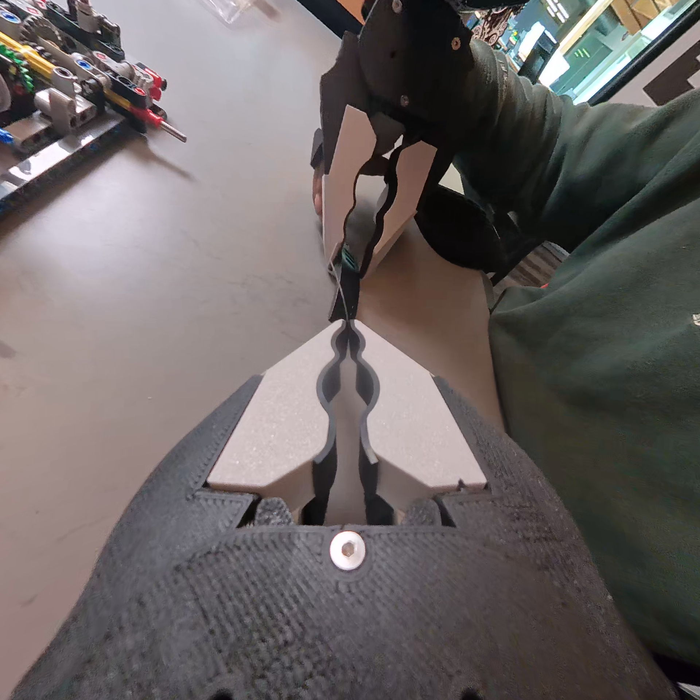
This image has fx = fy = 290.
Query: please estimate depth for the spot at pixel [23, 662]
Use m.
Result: 0.089 metres from the camera.
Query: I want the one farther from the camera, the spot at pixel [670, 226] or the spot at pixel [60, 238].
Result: The spot at pixel [670, 226] is farther.
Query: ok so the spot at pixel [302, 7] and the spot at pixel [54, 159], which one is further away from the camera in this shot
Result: My answer is the spot at pixel [302, 7].
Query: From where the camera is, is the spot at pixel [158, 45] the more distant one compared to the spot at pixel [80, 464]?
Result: yes
